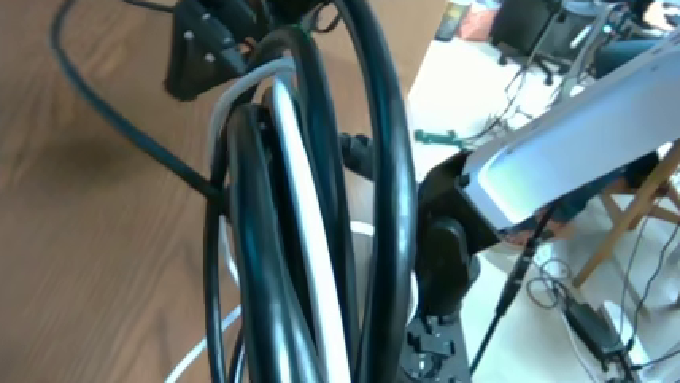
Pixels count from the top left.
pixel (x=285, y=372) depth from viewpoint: 6.1 cm
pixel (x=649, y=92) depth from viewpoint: 33.8 cm
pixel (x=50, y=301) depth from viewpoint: 41.9 cm
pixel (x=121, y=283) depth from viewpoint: 45.3 cm
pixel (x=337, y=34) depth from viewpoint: 85.7 cm
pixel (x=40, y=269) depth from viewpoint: 43.8 cm
